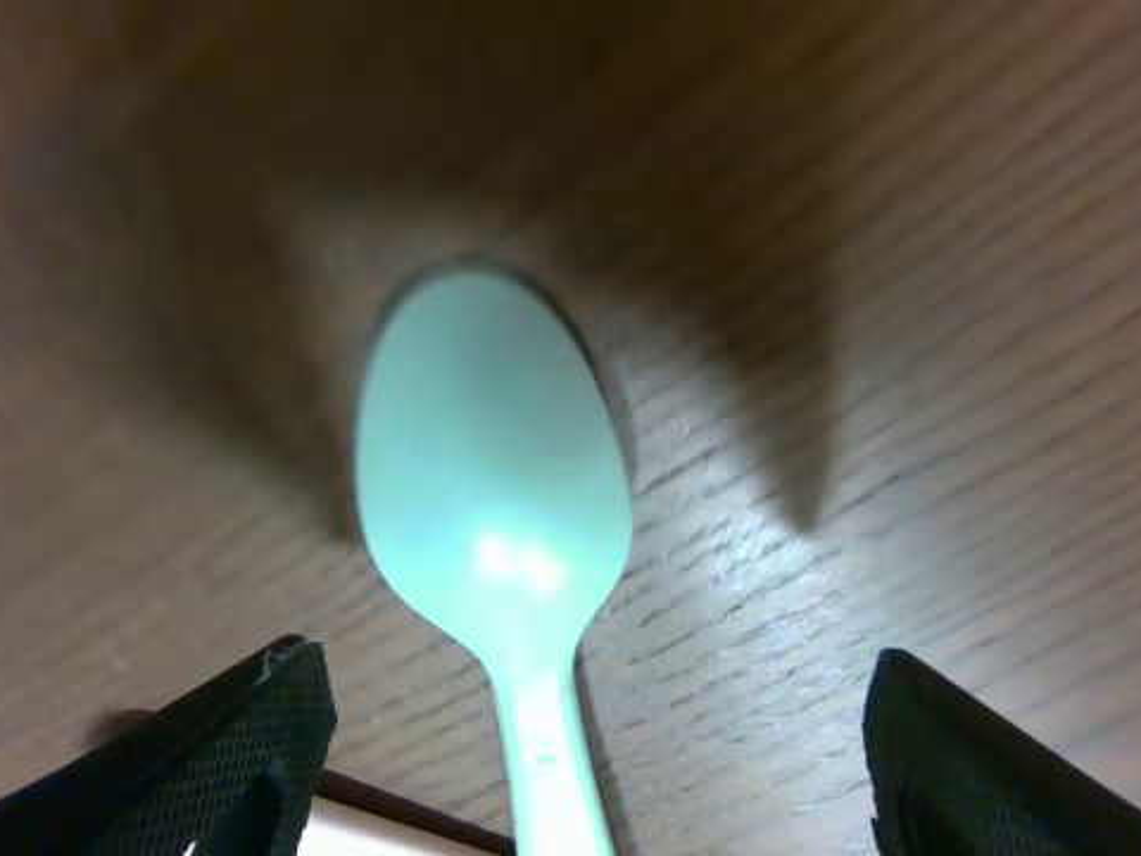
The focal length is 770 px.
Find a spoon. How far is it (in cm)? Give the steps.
Position in the image: (490, 471)
Opposite edges: (376, 561), (623, 561)
Span in the image = 623 - 376 = 247 px
Actual span ~ 3.2 cm
Distance = focal length * actual span / span in the image = 770 * 3.2 / 247 = 10.0 cm
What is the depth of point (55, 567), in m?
0.11
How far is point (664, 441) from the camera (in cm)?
9.8
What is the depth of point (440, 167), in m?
0.08
